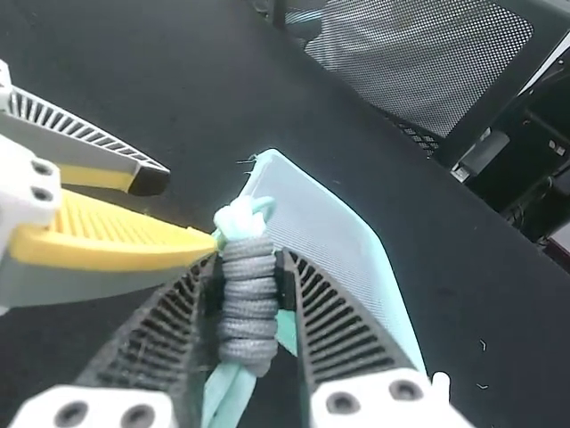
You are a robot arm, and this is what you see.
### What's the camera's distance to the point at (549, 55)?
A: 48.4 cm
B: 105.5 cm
A

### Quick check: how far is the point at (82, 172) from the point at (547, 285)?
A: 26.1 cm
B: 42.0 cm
B

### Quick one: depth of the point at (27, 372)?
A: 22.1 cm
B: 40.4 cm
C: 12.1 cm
A

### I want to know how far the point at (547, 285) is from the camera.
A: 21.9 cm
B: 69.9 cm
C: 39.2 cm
C

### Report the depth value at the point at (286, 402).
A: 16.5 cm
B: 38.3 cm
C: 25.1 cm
C

